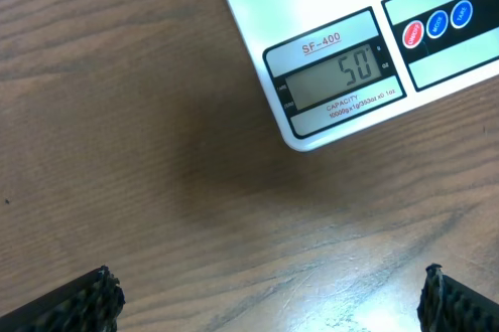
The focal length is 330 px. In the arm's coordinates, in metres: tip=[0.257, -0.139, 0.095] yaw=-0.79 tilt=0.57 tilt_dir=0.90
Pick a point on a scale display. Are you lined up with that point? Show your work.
Scale display: pixel (361, 57)
Where the gripper would land: (280, 251)
Error right in the picture ≈ 0.045 m
Error up in the picture ≈ 0.111 m
Picture right, in the arm's axes = (cos(yaw), sin(yaw)) = (cos(-0.79), sin(-0.79)) = (0.704, -0.710)
Picture up, in the arm's axes = (-sin(yaw), cos(yaw)) = (0.710, 0.704)
Move = error right · picture right + error up · picture up = 0.045 · (0.704, -0.710) + 0.111 · (0.710, 0.704) = (0.110, 0.046) m
Goal = tip + move = (0.257, -0.139) + (0.110, 0.046) = (0.367, -0.093) m
Length of the move = √(0.110² + 0.046²) = 0.119 m
Lined up (within 0.02 m)? 0.119 ≥ 0.02, so no
